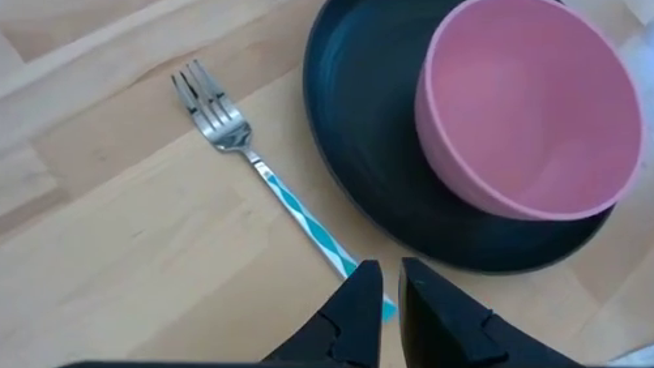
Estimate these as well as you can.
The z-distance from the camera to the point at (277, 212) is 28 cm.
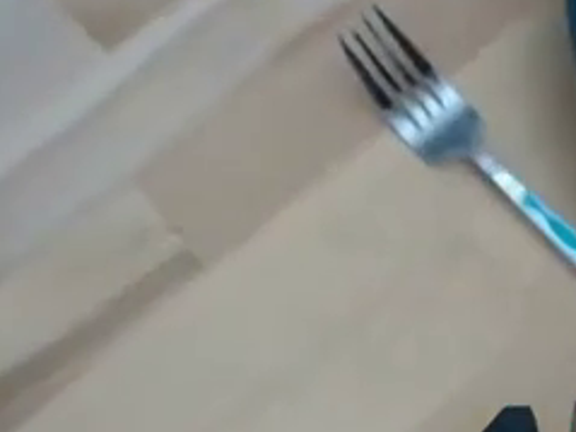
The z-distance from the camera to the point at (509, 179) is 29 cm.
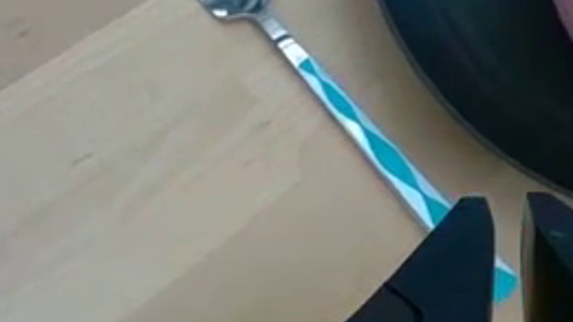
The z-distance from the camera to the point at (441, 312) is 7 cm.
